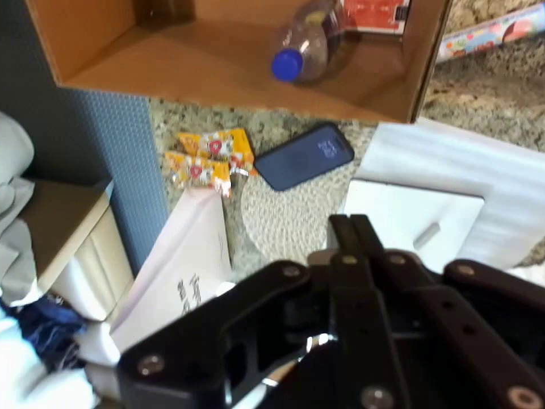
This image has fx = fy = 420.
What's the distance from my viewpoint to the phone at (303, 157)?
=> The phone at (303, 157) sits about 627mm away.
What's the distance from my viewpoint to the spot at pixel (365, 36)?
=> The spot at pixel (365, 36) sits about 587mm away.
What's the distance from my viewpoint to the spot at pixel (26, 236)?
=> The spot at pixel (26, 236) sits about 1808mm away.
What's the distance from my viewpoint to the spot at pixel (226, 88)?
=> The spot at pixel (226, 88) sits about 466mm away.
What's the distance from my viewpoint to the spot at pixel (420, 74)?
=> The spot at pixel (420, 74) sits about 384mm away.
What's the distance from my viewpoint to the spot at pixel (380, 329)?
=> The spot at pixel (380, 329) sits about 90mm away.
